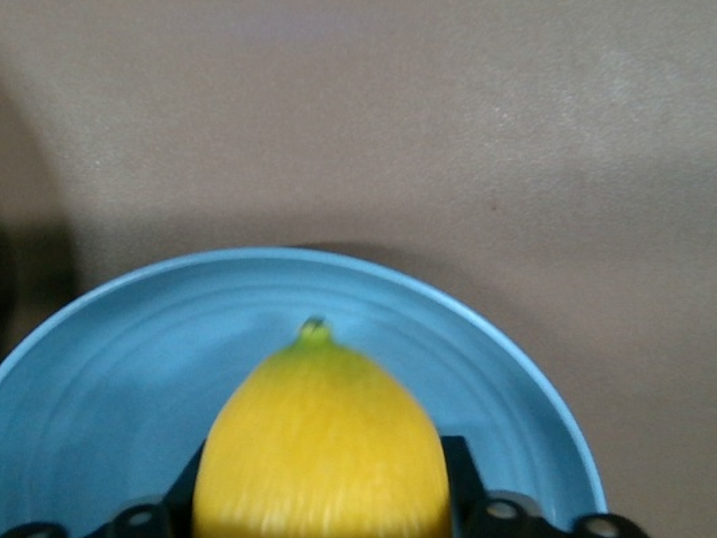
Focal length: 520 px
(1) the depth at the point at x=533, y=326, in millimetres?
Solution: About 167 mm.
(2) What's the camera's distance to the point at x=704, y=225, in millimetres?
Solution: About 160 mm.
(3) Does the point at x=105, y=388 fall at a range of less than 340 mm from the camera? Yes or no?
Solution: Yes.
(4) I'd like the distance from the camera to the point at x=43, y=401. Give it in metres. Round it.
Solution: About 0.15 m.
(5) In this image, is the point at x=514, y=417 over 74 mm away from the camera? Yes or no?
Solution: Yes.
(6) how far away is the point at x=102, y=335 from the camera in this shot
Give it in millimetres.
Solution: About 149 mm.
